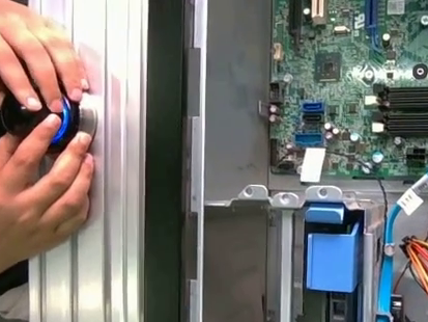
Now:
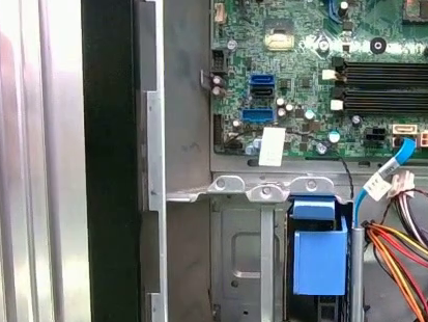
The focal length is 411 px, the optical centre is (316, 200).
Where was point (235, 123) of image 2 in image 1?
[289, 146]
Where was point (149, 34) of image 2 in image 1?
[195, 72]
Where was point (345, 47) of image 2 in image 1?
[389, 74]
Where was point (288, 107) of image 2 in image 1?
[334, 131]
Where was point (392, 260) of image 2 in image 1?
[425, 272]
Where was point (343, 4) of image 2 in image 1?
[385, 36]
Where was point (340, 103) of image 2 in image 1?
[381, 125]
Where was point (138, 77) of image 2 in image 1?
[185, 106]
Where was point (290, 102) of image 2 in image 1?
[338, 126]
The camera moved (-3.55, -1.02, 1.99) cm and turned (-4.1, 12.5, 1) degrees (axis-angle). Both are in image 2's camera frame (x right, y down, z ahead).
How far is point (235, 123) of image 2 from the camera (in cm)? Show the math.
Same point in image 1: (289, 146)
Lens distortion: small
Without the rotation = (289, 146) rotated by (4.1, -12.5, -1) degrees = (194, 114)
Parallax in x = 194 - 235 = -41 px
Pixels from centre = 194 - 316 = -122 px
Depth = (focal length * move right - pixels from centre * move ahead) / parallax = (411 * (-3.55) - (-122) * 1.99) / (-41) = (-1459.05 - (-242.78)) / (-41) = -1216.27 / (-41) = 29.7 cm
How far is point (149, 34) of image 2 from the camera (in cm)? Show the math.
Same point in image 1: (195, 72)
Lens distortion: small
Without the rotation = (195, 72) rotated by (4.1, -12.5, -1) degrees = (81, 28)
Parallax in x = 81 - 149 = -68 px
Pixels from centre = 81 - 316 = -235 px
Depth = (focal length * move right - pixels from centre * move ahead) / parallax = (411 * (-3.55) - (-235) * 1.99) / (-68) = (-1459.05 - (-467.65)) / (-68) = -991.4 / (-68) = 14.6 cm
